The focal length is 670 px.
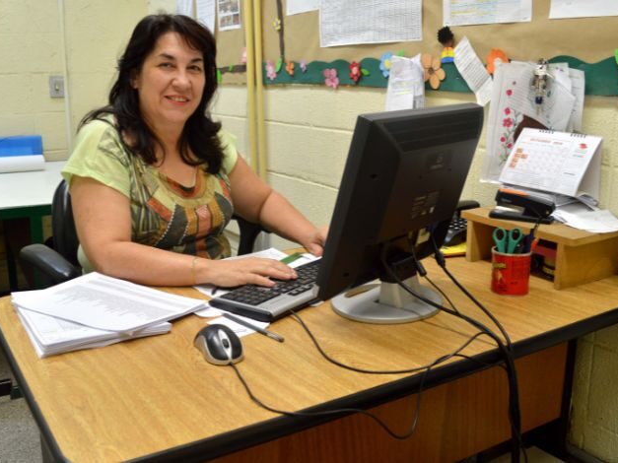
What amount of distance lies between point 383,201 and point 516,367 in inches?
28.7

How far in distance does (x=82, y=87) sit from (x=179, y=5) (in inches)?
27.7

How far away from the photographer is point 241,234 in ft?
6.81

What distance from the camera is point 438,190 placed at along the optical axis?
4.06 feet

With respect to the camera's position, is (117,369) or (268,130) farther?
(268,130)

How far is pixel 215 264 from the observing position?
1.47 metres

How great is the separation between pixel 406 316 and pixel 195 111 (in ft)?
3.24

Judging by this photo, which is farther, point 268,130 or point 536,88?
point 268,130

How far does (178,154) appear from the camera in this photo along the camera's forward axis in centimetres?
184

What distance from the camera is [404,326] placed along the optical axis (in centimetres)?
123

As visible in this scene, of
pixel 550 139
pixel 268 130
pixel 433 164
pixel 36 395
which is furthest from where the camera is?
pixel 268 130

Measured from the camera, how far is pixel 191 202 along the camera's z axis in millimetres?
1806

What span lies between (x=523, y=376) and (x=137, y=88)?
1256mm

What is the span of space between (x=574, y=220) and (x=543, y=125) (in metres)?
0.28

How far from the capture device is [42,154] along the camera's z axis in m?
3.49

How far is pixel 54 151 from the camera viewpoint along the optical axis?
3.58 metres

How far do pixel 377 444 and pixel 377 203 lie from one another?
61cm

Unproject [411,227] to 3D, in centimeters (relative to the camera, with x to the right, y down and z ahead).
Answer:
(19, -1, 122)

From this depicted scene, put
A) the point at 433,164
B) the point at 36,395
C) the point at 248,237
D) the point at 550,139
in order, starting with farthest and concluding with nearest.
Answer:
the point at 248,237 → the point at 550,139 → the point at 433,164 → the point at 36,395

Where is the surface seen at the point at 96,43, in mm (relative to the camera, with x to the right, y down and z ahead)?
(-1159, -1022, 3594)

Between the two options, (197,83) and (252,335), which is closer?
(252,335)

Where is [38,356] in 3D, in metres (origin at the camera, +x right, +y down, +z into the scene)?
(-0.45, 0.21, 1.10)

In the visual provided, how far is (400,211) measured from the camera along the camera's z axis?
1.16 metres
